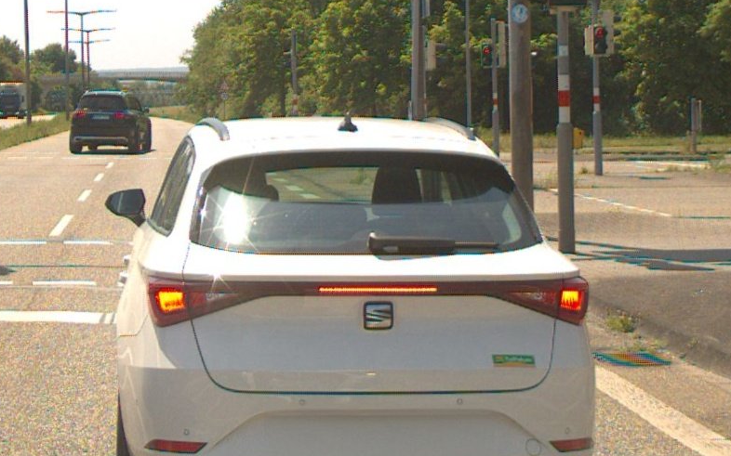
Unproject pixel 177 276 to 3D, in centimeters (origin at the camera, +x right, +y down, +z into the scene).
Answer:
(-62, 15, 492)

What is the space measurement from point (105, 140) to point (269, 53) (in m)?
31.2

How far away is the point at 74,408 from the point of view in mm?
7657

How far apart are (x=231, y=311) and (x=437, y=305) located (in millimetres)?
663

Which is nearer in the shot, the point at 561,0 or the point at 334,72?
the point at 561,0

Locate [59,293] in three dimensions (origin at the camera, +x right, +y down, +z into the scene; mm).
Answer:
(-2458, 515, 12003)

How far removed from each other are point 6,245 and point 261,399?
11.5 meters

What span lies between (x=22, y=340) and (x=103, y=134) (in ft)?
113

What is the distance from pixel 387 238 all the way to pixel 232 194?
0.59 meters

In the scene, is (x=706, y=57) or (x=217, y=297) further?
(x=706, y=57)

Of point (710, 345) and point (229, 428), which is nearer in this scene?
point (229, 428)

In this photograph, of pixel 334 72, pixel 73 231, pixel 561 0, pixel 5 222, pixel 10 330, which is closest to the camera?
pixel 10 330

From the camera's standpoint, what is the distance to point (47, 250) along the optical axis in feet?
50.3

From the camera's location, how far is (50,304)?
37.3ft

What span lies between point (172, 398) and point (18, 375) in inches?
148

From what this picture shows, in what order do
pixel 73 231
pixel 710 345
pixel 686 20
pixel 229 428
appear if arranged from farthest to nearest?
pixel 686 20 > pixel 73 231 > pixel 710 345 > pixel 229 428

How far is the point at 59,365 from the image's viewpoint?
877 centimetres

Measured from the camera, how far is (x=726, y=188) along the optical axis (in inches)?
1028

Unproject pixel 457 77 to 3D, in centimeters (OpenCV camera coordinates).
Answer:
(362, -568, 5990)

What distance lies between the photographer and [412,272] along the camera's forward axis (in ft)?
15.9

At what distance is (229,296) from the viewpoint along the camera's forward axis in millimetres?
4878

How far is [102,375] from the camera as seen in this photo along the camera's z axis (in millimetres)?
8503

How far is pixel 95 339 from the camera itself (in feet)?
32.3
